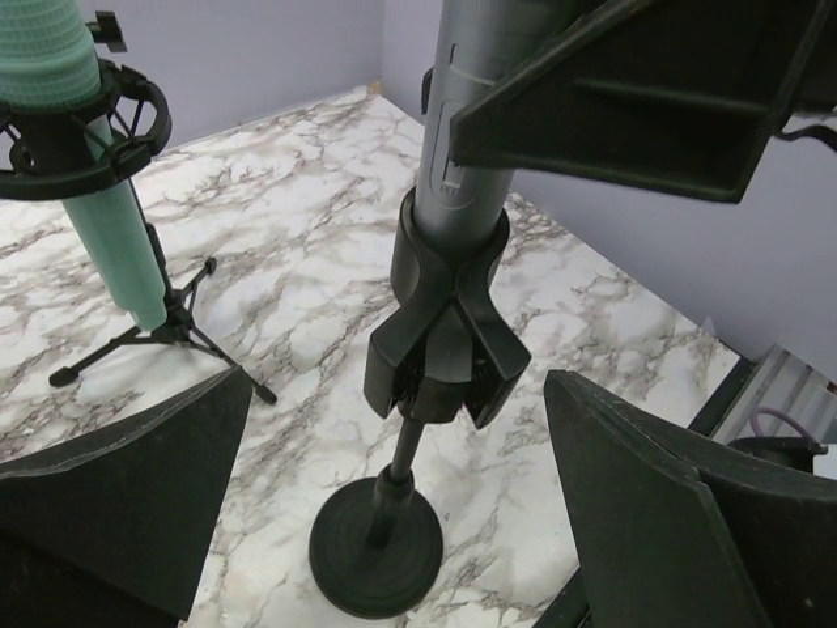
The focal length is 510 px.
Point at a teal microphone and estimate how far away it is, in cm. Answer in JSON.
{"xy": [47, 49], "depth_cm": 19.7}
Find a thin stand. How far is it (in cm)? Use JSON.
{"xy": [375, 546], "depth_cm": 40.4}
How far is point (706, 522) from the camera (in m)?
0.066
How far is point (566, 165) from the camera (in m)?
0.147
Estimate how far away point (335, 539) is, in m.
0.411
